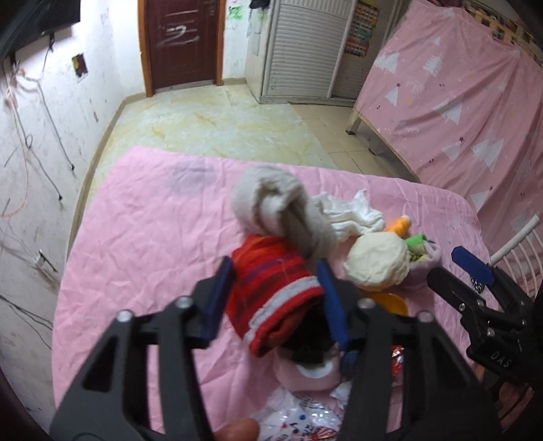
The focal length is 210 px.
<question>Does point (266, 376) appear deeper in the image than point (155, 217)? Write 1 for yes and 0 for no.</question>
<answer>0</answer>
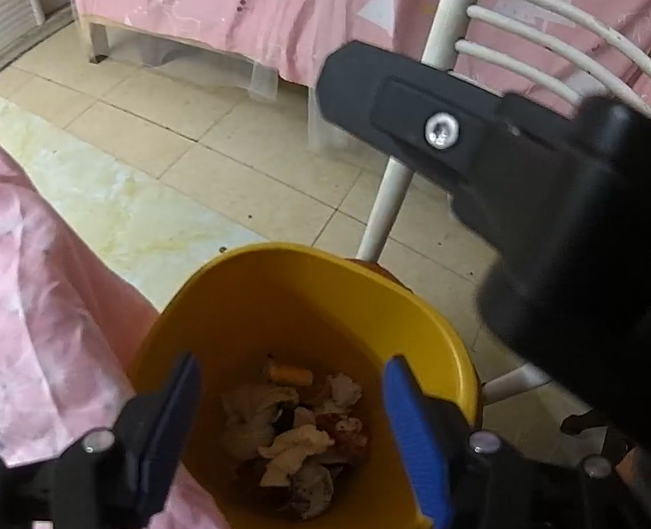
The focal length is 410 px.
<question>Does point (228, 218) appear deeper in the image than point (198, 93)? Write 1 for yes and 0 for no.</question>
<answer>0</answer>
